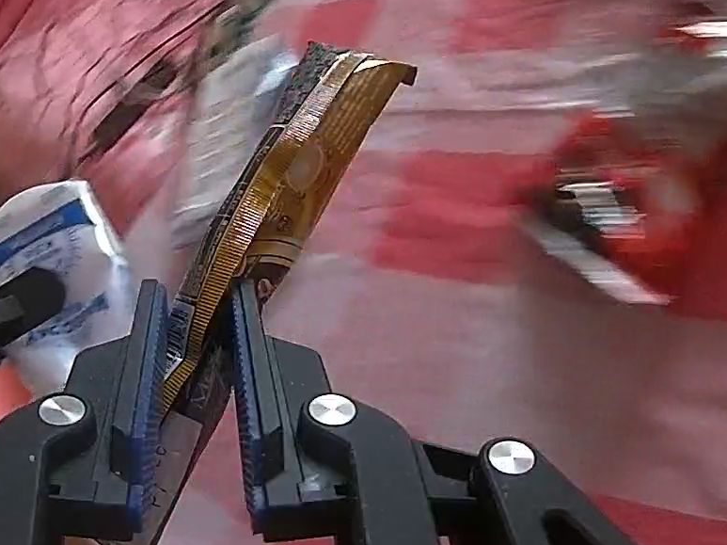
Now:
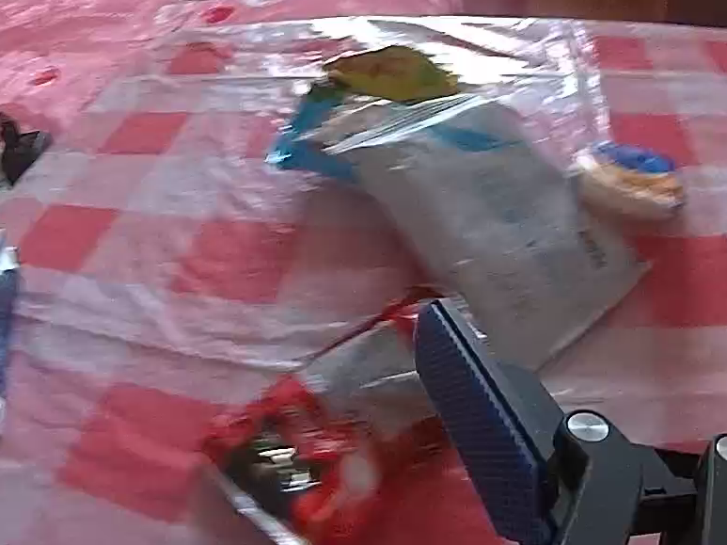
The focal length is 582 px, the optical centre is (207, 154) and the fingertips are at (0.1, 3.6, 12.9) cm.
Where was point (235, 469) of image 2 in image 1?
[549, 211]
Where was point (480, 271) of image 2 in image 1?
out of view
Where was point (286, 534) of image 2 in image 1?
[606, 272]
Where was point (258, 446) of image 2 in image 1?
[568, 184]
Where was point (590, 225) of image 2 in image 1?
out of view
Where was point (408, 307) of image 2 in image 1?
[688, 24]
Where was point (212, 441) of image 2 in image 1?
[519, 191]
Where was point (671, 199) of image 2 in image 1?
out of view
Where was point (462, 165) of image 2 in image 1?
out of view
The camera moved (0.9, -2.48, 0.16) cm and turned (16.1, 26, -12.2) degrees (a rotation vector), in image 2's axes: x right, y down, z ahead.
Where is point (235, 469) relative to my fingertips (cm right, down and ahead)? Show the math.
In image 1: (549, 211)
Lens distortion: too large to triangulate
Depth by eye ≈ 17.5 cm
Right of the camera ≈ 0.9 cm
Down from the camera ≈ 10.6 cm
From the fingertips = (right, down, depth) − fingertips = (0.9, 10.6, 17.5) − (0.1, 3.6, 12.9) = (0.8, 7.0, 4.6) cm
Between the fingers? no
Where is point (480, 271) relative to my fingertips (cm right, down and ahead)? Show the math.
In image 1: out of view, so can't triangulate
Depth by eye ≈ 20.7 cm
Right of the camera ≈ 10.7 cm
Down from the camera ≈ 4.6 cm
From the fingertips = (right, down, depth) − fingertips = (10.7, 4.6, 20.7) − (0.1, 3.6, 12.9) = (10.6, 1.0, 7.8) cm
Between the fingers? no
